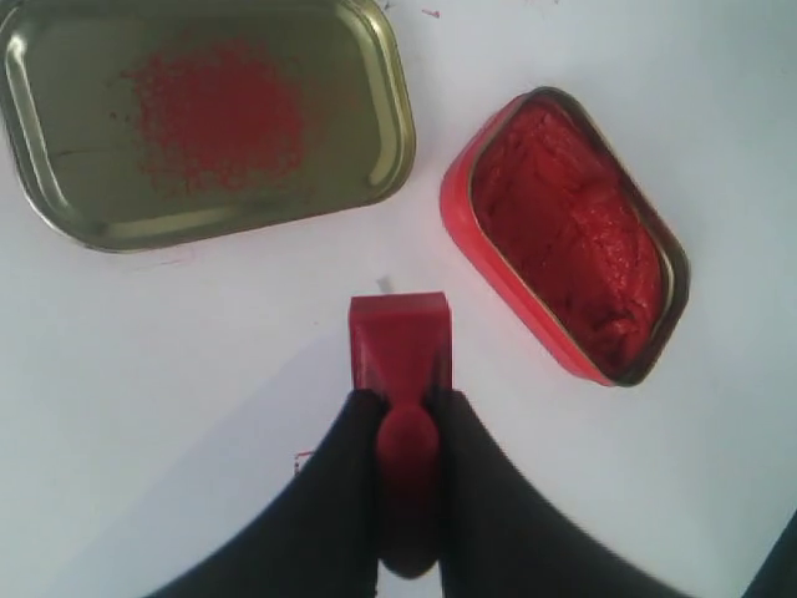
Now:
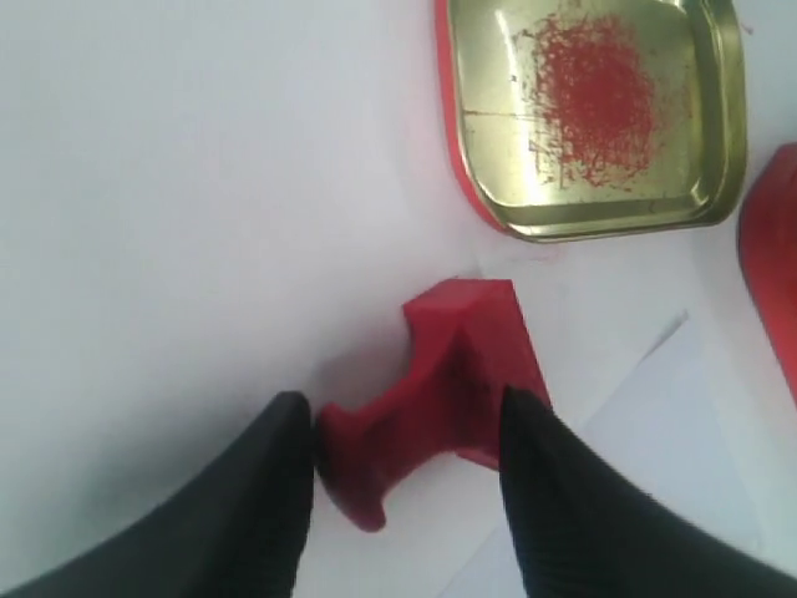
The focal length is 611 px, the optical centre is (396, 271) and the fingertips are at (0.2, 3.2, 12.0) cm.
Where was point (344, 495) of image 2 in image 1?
out of view
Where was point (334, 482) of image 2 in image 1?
out of view
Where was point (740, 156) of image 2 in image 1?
[410, 135]
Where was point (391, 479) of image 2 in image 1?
out of view
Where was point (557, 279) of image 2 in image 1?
[195, 276]
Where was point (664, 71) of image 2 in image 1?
[311, 73]
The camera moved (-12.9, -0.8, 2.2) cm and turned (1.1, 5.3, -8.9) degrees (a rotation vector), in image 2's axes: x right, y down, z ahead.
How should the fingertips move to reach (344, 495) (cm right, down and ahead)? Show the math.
Match in image 1: out of view, so can't triangulate
Depth ≈ 12.2 cm
Right of the camera = (x - centre x) * depth / focal length = (344 - 396) * 12.2 / 611 = -1.0 cm
Down from the camera = (y - centre y) * depth / focal length = (495 - 271) * 12.2 / 611 = 4.5 cm
Offset = (right, down, depth) - fingertips = (-1.0, 4.5, 12.2) - (0.2, 3.2, 12.0) = (-1.2, 1.3, 0.2) cm
Between the fingers? maybe
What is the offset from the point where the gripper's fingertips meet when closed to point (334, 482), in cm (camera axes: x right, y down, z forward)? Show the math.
Match in image 1: out of view, so can't triangulate
Depth ≈ 12.3 cm
Right of the camera = (x - centre x) * depth / focal length = (334 - 396) * 12.3 / 611 = -1.2 cm
Down from the camera = (y - centre y) * depth / focal length = (482 - 271) * 12.3 / 611 = 4.2 cm
Offset = (right, down, depth) - fingertips = (-1.2, 4.2, 12.3) - (0.2, 3.2, 12.0) = (-1.4, 1.0, 0.3) cm
Between the fingers? maybe
